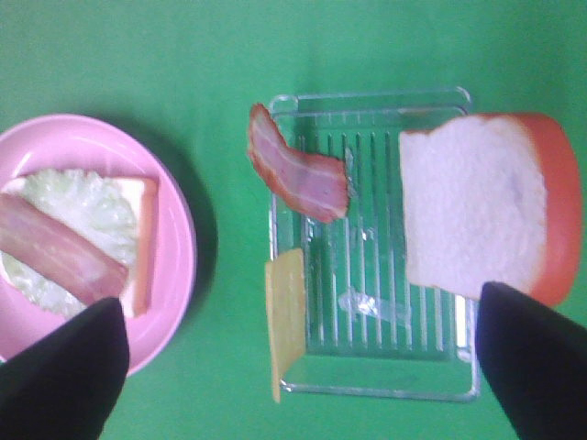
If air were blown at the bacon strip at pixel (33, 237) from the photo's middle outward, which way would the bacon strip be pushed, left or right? left
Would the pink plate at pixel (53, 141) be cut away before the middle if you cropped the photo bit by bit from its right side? no
